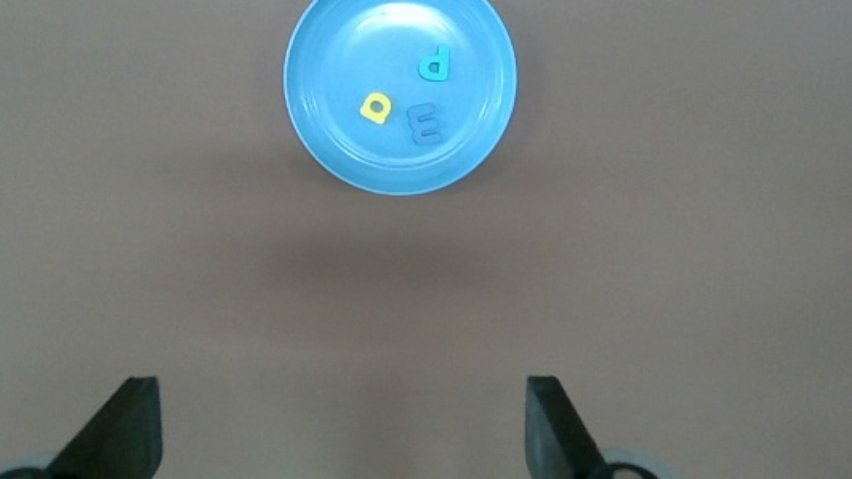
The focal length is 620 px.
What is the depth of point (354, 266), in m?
0.589
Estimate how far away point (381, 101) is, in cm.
54.8
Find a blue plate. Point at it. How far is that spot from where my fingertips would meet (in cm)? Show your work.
Where the fingertips would meet: pixel (345, 390), depth: about 16.4 cm
Blue plate: pixel (399, 69), depth: about 54.4 cm
Ahead = object depth - fingertip depth = 54.4 - 16.4 = 38.0 cm
Right of the fingertips: about 2.3 cm
Down from the fingertips: about -13.8 cm
Straight-line distance = sqrt(ahead^2 + right^2 + down^2) = sqrt(38.0^2 + 2.3^2 + (-13.8)^2) = 40.5 cm
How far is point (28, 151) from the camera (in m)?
0.569
